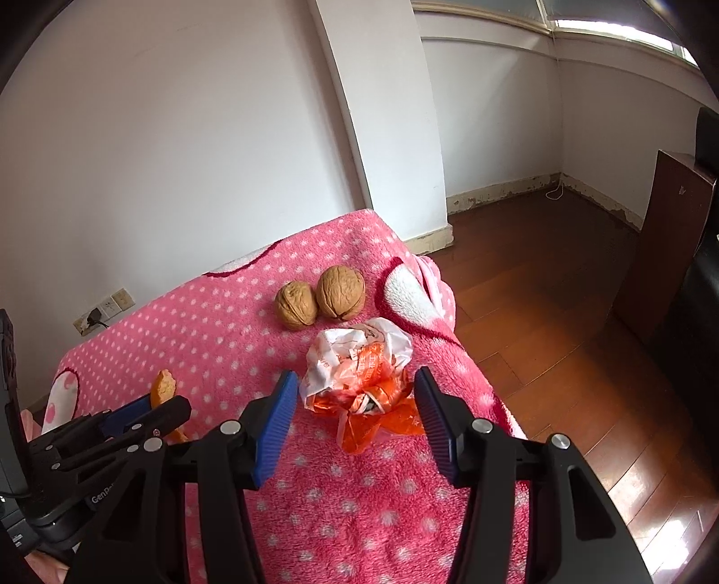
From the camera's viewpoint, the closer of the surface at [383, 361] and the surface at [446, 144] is the surface at [383, 361].
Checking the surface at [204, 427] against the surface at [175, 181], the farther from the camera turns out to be the surface at [175, 181].
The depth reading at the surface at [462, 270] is 921 millimetres.
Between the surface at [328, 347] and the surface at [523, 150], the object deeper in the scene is the surface at [523, 150].
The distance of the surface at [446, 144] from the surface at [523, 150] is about 491 millimetres.
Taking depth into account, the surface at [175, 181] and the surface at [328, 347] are 885 millimetres apart.
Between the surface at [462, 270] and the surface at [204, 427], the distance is 925 millimetres.
